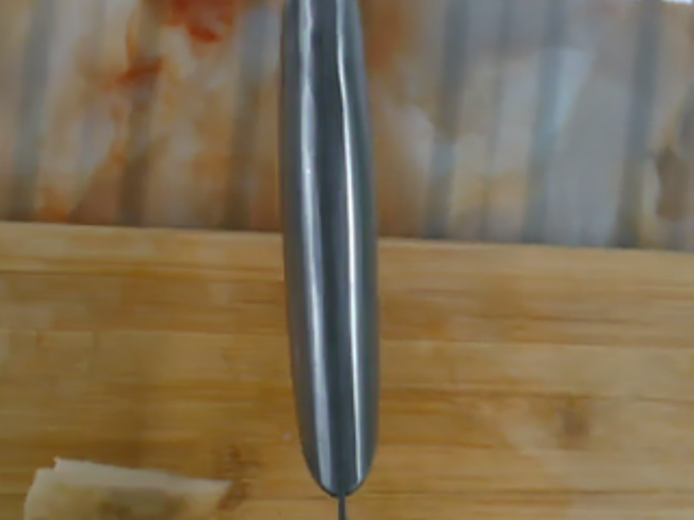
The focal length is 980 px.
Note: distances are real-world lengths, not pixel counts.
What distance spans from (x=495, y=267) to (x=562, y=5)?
114 mm

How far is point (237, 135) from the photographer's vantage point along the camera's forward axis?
1.266 feet

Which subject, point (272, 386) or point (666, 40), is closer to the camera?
point (272, 386)

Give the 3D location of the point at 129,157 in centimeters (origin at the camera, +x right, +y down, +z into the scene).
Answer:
(-8.4, -4.0, 38.1)

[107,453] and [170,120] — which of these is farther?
[170,120]

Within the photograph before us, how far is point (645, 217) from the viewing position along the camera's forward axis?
40.4cm

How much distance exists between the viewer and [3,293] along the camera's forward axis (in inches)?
14.04

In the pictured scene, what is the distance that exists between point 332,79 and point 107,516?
24.7 cm

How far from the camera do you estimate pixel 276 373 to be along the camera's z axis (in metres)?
0.37

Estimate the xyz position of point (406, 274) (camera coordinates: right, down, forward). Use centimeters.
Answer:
(2.3, 0.5, 37.5)

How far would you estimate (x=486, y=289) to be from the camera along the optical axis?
0.38 m

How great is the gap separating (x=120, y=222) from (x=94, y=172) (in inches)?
0.84

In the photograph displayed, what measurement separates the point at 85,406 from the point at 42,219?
74mm

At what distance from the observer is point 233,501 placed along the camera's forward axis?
14.31 inches

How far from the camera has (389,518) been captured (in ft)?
1.21

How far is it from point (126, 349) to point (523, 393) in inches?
5.98

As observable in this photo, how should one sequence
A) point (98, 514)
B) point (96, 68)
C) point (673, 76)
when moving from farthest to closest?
point (673, 76) > point (96, 68) > point (98, 514)

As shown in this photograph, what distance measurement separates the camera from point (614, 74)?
1.329ft

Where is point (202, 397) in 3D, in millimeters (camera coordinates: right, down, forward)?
(-54, 51, 364)

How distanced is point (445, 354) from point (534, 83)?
0.12 m

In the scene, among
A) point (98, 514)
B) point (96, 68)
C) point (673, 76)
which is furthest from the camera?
point (673, 76)

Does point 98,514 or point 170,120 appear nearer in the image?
point 98,514

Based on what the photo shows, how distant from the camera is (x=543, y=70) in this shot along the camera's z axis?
0.40m
